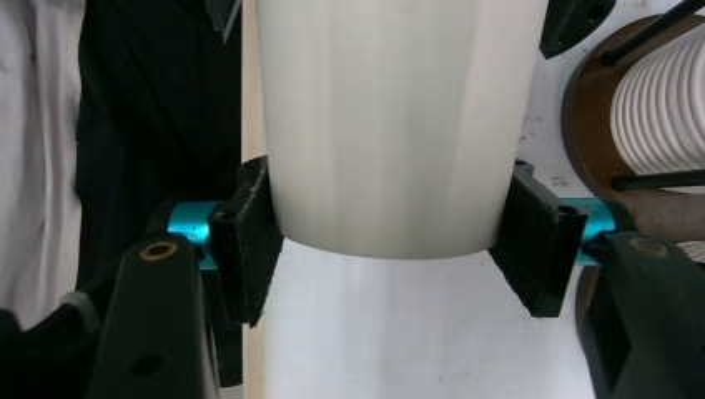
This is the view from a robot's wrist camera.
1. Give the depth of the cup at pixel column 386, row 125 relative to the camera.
Depth: 57 millimeters.
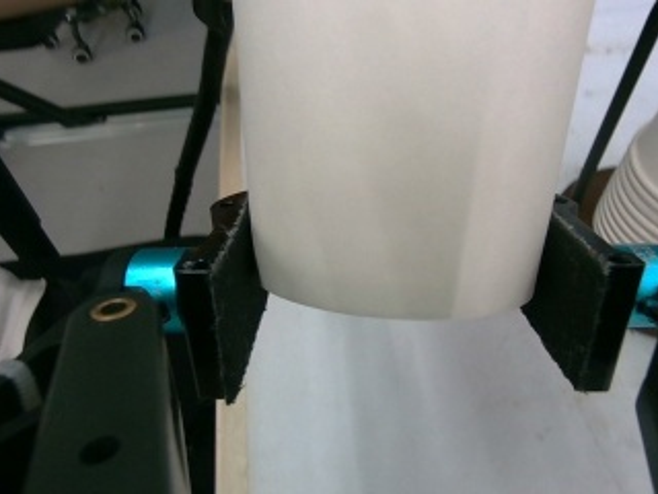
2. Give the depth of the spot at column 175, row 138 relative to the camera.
Depth: 1354 millimeters.
